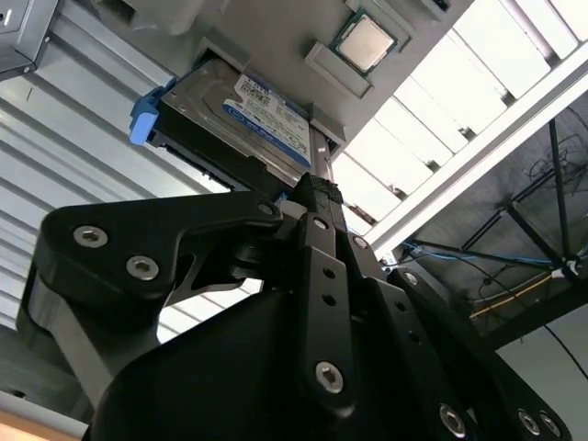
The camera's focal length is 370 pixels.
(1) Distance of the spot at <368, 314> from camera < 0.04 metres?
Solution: no
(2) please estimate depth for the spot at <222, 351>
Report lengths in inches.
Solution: 2.6 inches
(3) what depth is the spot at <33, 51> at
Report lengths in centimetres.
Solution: 28.1 centimetres
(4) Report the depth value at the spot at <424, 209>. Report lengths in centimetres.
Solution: 36.1 centimetres
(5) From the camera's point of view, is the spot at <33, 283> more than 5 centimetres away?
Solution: yes
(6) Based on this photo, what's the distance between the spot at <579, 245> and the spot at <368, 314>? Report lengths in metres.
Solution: 1.690 metres
